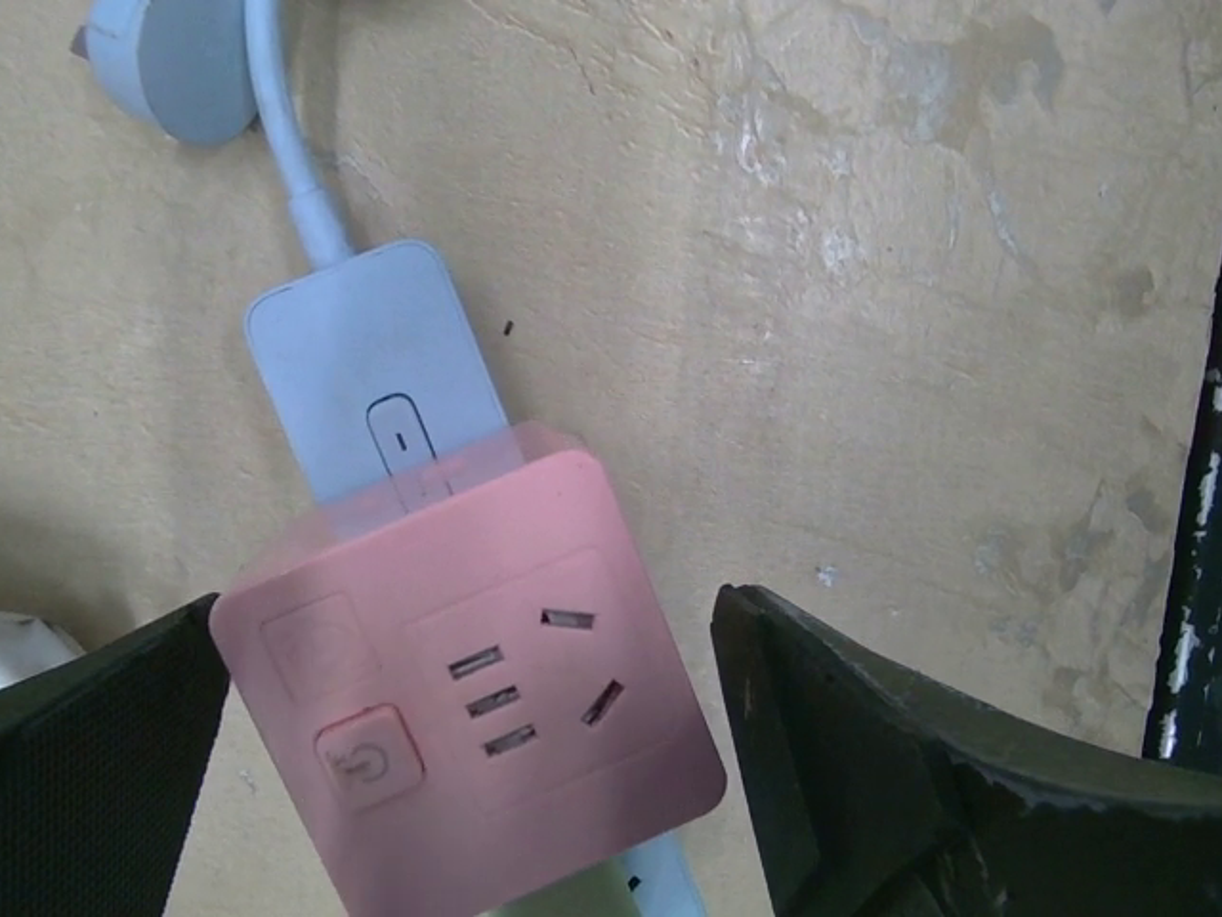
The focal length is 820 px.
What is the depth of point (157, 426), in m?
0.192
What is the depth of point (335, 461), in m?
0.167
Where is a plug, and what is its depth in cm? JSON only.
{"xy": [447, 640], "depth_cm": 11.3}
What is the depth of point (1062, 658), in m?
0.218
